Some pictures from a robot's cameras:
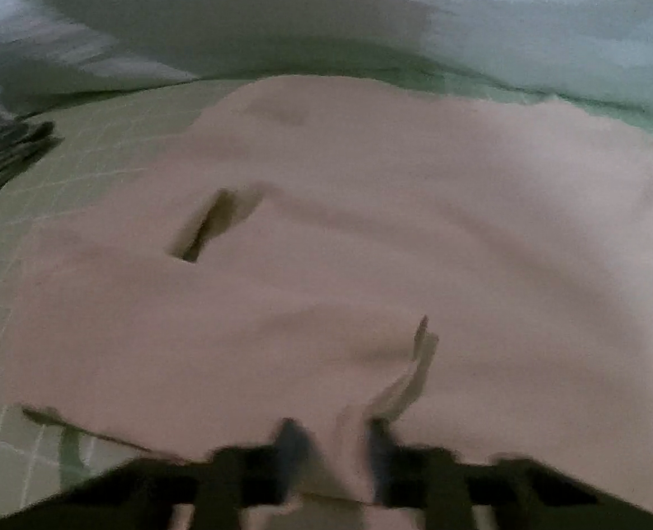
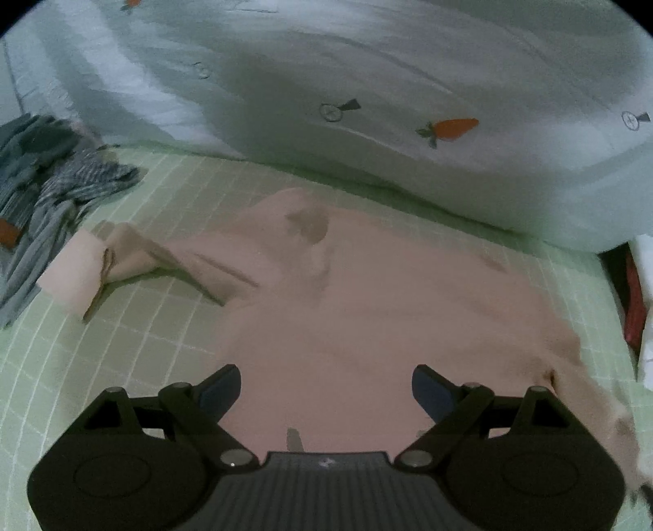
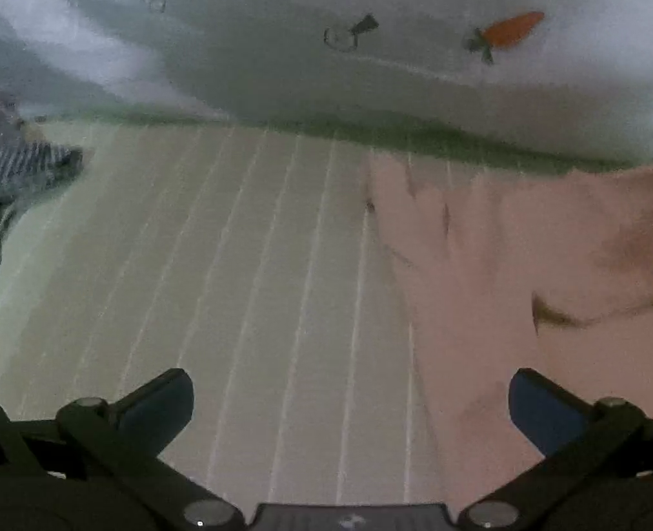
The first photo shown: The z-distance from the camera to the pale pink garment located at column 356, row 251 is 9.2 inches.
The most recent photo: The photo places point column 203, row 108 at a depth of 19.7 inches.
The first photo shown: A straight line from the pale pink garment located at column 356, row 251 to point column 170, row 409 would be 5.1 inches long.
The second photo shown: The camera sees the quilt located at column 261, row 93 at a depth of 12.6 inches.
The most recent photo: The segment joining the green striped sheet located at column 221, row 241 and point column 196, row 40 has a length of 8.1 inches.
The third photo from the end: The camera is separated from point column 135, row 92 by 17.4 inches.
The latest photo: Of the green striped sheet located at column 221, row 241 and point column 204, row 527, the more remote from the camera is the green striped sheet located at column 221, row 241.
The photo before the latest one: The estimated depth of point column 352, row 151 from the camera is 14.4 inches.
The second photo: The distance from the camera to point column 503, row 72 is 8.9 inches.
